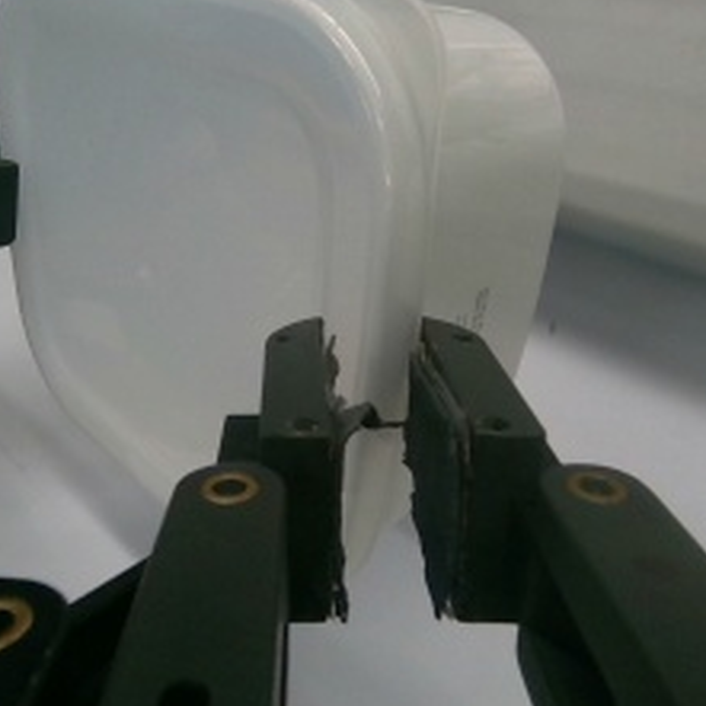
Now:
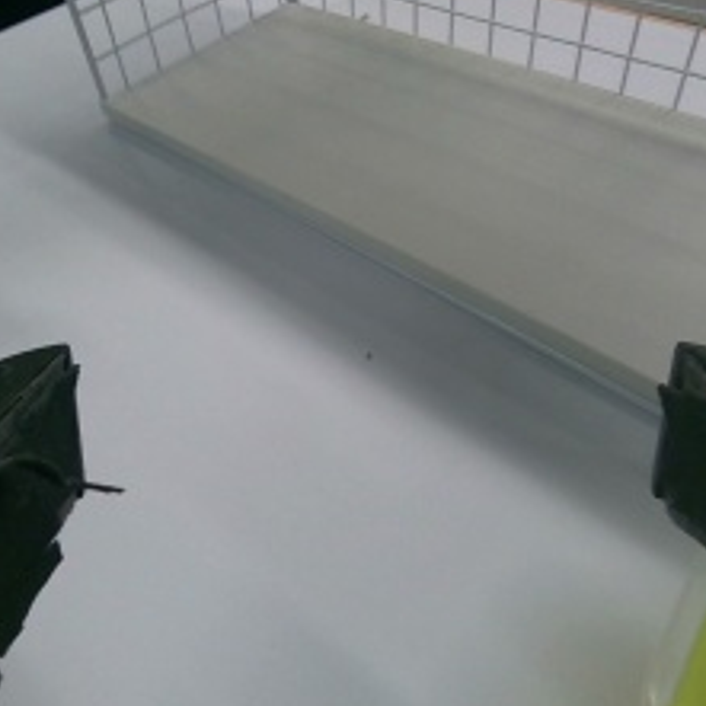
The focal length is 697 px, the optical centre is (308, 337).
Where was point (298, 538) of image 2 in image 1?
hidden
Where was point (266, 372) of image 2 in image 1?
hidden
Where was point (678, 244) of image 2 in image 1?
out of view
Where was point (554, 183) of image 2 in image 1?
out of view
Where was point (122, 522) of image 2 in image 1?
hidden
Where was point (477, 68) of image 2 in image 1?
out of view
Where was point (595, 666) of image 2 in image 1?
out of view
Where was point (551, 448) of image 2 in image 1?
out of view
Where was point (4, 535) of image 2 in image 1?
on the gripper
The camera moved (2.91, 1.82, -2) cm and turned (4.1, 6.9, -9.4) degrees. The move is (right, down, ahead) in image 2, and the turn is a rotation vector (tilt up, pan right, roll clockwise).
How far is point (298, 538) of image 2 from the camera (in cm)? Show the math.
Same point in image 1: hidden, so can't triangulate
Depth by eye ~ 21.9 cm
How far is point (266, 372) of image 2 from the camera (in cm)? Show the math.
Same point in image 1: hidden, so can't triangulate
Depth by eye ~ 26.5 cm
